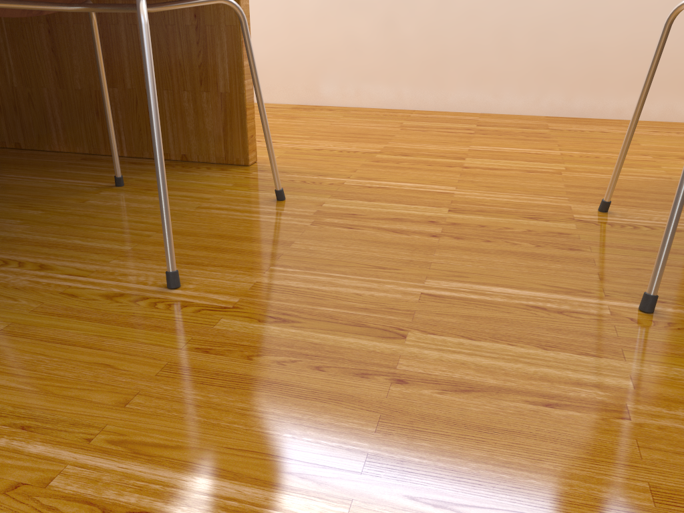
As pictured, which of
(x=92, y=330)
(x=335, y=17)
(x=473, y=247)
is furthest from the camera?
(x=335, y=17)

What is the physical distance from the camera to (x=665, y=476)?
0.48 meters

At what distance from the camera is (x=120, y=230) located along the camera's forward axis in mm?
998

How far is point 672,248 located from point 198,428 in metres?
0.79

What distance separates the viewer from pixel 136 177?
4.30 ft

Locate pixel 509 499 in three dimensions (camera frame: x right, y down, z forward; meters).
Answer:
(0.13, 0.19, 0.46)

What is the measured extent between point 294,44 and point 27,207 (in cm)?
138

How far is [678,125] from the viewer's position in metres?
1.93

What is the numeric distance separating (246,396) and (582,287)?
49 cm

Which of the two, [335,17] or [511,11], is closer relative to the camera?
[511,11]

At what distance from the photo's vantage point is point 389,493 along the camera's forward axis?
0.46 m

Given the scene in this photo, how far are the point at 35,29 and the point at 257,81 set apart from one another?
0.73 metres

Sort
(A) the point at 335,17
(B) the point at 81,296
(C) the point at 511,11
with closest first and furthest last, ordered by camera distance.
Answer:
(B) the point at 81,296 < (C) the point at 511,11 < (A) the point at 335,17

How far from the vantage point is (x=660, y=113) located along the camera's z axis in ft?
6.52

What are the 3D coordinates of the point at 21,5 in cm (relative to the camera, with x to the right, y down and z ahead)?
(-46, -36, 84)

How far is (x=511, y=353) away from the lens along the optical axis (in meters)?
0.65

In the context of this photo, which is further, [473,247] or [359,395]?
[473,247]

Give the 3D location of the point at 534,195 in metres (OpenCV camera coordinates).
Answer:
(0.39, -0.12, 1.20)

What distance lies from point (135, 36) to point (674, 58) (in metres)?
1.65

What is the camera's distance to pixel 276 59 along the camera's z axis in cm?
226

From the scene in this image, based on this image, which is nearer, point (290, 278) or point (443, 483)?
point (443, 483)

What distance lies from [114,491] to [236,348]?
219mm

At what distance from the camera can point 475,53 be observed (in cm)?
207
